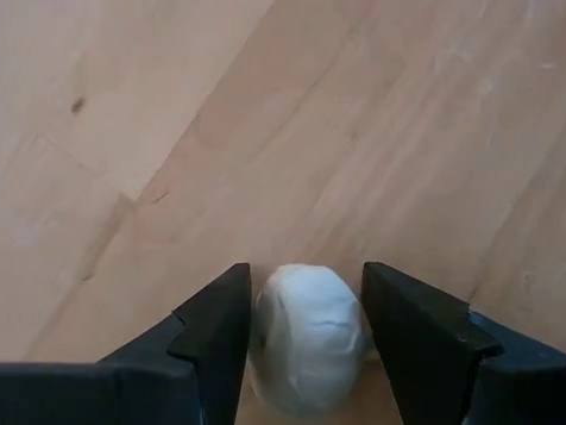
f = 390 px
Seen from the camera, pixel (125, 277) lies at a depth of 11.1cm.
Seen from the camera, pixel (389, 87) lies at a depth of 11.1cm.
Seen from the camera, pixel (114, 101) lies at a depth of 11.8cm.
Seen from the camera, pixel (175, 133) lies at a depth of 11.5cm.
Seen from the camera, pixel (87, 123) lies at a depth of 11.8cm.
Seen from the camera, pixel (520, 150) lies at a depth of 10.6cm.
